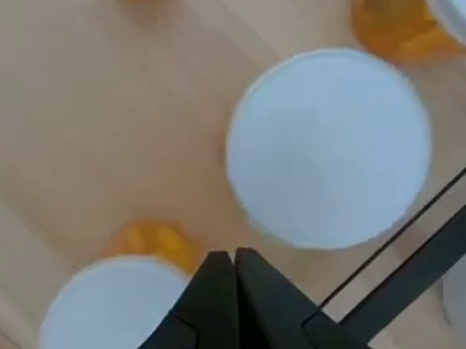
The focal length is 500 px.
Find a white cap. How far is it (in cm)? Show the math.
Position in the image: (329, 132)
Edge pixels: (226, 149), (431, 149)
Apparent span = 431 − 226 = 205 px
Physical span ≈ 4.4 cm
Depth = focal length × physical span ÷ apparent span = 500 × 4.4 ÷ 205 = 10.7 cm
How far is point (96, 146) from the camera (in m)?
0.18
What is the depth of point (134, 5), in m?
0.17
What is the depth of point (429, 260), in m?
0.15
